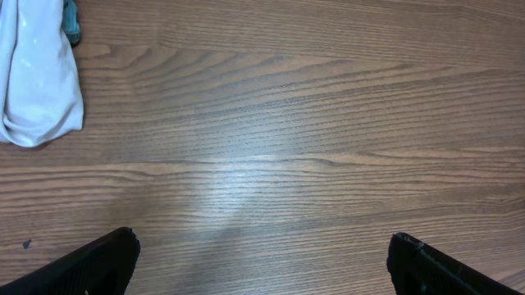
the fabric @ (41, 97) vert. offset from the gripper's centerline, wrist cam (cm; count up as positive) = 1.4
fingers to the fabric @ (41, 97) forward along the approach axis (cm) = 14.2
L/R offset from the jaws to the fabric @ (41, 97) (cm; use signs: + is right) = -18.3
